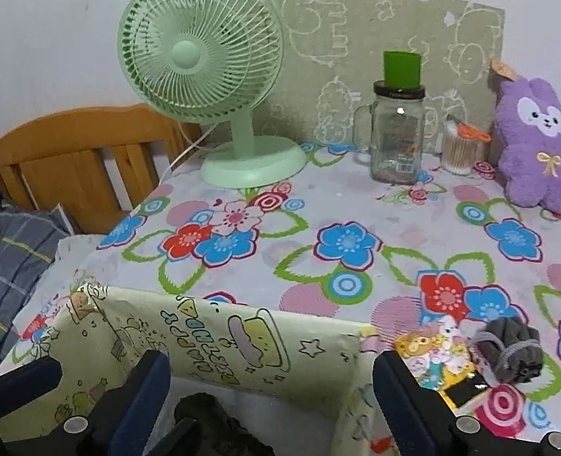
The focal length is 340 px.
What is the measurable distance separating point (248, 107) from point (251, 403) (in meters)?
0.351

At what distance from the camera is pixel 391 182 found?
47.1 cm

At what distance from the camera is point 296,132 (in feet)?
2.061

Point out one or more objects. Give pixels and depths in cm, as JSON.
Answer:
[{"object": "purple plush toy", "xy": [536, 143], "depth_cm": 38.2}, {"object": "grey rolled sock", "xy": [508, 345], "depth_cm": 20.9}, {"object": "green desk fan", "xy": [211, 71], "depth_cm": 36.7}, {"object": "cotton-swab tub", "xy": [458, 151], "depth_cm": 47.4}, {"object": "cartoon pouch", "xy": [436, 353], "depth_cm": 21.7}, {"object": "cartoon-print storage box", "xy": [217, 331], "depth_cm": 18.9}]

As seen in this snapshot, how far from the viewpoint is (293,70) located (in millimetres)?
558

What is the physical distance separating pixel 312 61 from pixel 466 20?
0.276 m

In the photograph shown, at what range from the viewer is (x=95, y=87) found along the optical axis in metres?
0.657

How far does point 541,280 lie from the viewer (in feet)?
0.966

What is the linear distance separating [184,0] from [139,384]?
0.389 meters

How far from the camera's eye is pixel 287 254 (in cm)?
36.9

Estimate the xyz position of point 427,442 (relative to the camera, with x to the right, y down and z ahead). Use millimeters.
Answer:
(37, 51, 65)

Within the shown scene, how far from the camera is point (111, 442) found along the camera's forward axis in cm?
6.1

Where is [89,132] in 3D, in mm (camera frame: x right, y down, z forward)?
(-450, -240, 702)

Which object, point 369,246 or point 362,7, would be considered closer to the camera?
point 369,246

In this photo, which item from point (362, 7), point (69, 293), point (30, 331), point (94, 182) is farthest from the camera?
point (94, 182)

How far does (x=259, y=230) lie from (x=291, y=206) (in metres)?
0.063

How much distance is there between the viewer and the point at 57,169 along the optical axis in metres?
0.806

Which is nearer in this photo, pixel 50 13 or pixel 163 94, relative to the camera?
pixel 163 94
